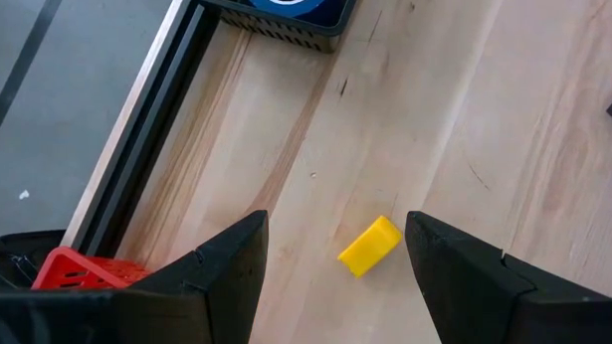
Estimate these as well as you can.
Of the two, the small yellow stapler at (369, 246) and the point at (281, 184), the farther is the point at (281, 184).
As the crow flies, the point at (463, 224) to the red basket at (78, 266) is 229 mm.
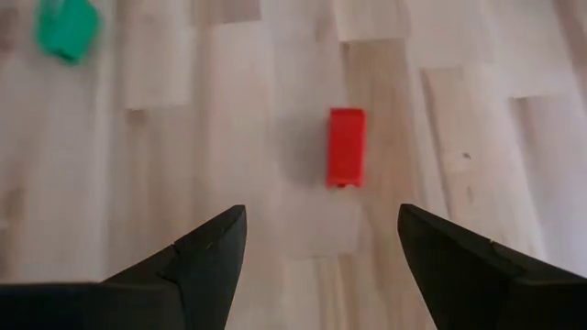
As the crow flies, the small red stapler at (345, 148) to the point at (35, 231) is 164 mm.
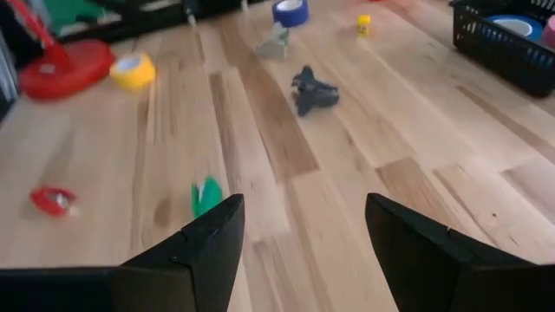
As the crow flies, the staple removers at (313, 89) to the point at (125, 153) is 232 mm.
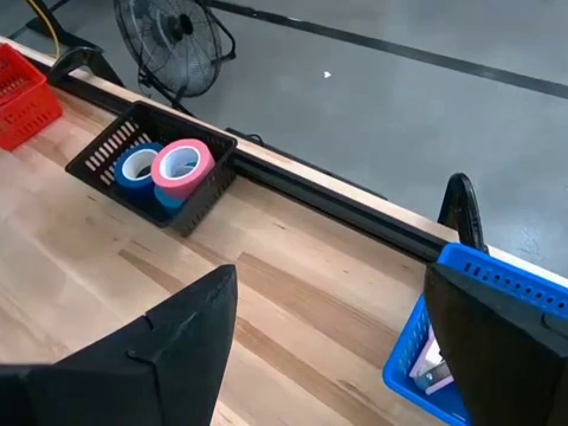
As the crow flies, the point at (361, 170) to the point at (176, 397) is 1440 mm.
